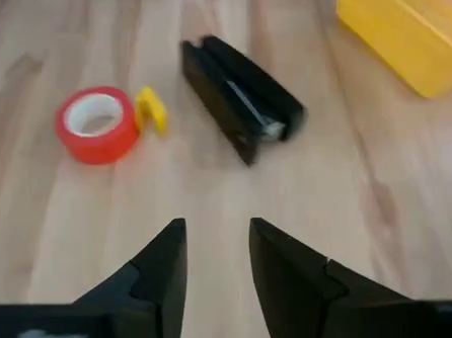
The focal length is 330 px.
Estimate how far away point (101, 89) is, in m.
0.27
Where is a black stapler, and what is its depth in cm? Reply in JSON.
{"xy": [257, 112], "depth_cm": 24.0}
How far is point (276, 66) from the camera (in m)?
0.30
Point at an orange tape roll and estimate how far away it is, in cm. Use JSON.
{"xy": [97, 147], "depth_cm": 24.2}
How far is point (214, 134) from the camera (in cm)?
26.4
